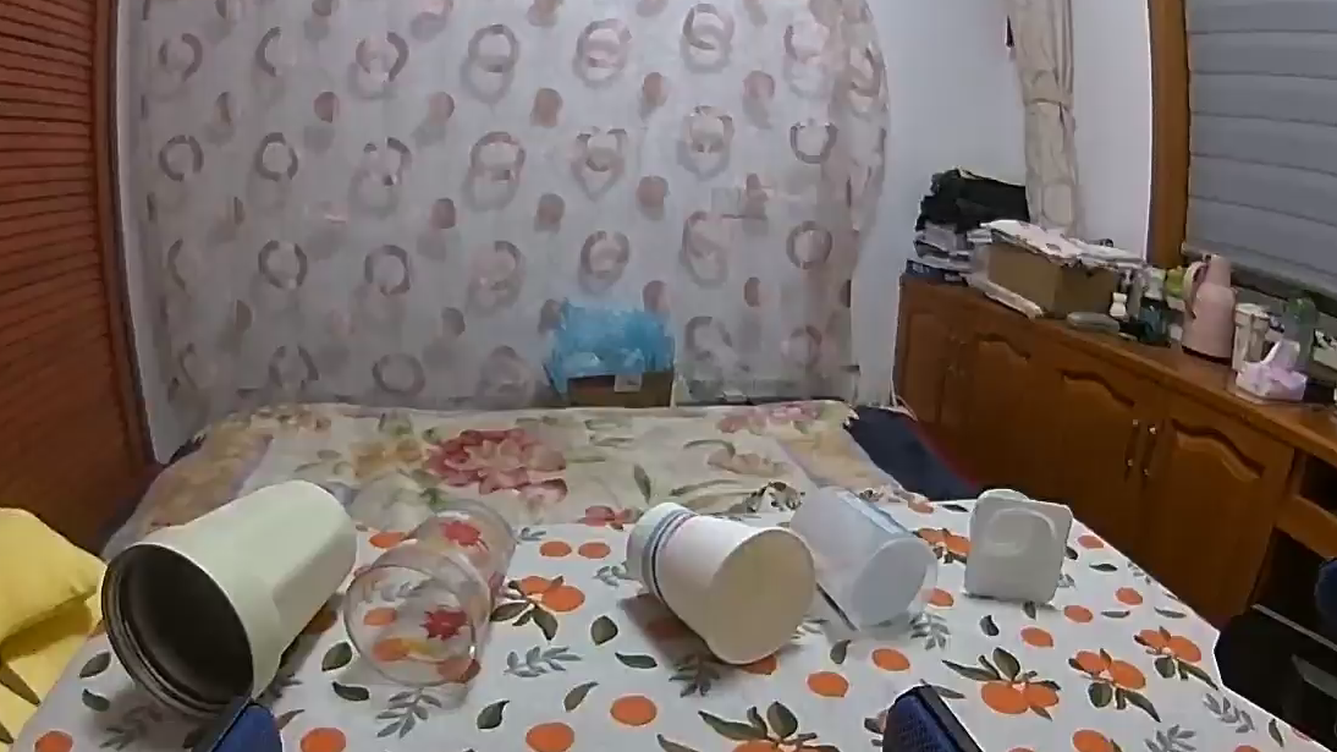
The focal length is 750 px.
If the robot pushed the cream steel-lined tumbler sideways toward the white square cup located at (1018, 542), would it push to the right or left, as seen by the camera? Right.
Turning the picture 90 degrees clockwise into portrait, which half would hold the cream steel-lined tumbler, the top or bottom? Top.
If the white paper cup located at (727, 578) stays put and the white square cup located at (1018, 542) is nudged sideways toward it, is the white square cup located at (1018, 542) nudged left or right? Left.
